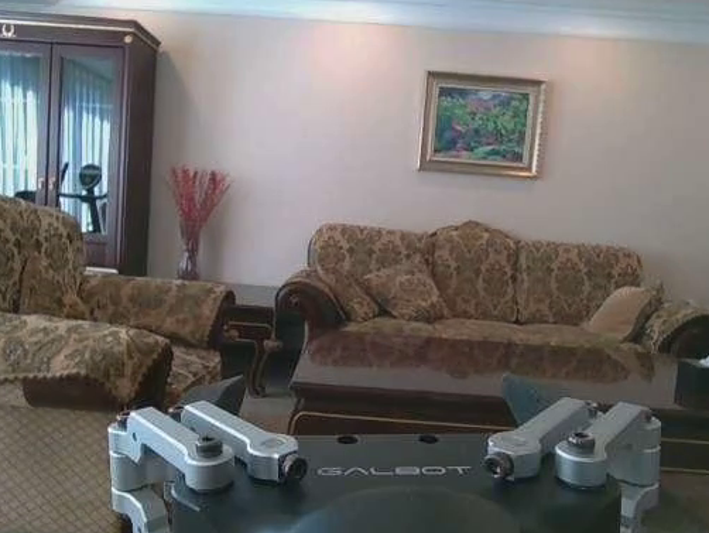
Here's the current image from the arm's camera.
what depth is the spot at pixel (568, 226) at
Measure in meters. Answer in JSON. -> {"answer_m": 3.69}
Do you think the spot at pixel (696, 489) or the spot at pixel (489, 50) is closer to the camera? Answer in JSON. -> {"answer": "spot at pixel (696, 489)"}
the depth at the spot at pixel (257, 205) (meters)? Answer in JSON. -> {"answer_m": 3.70}
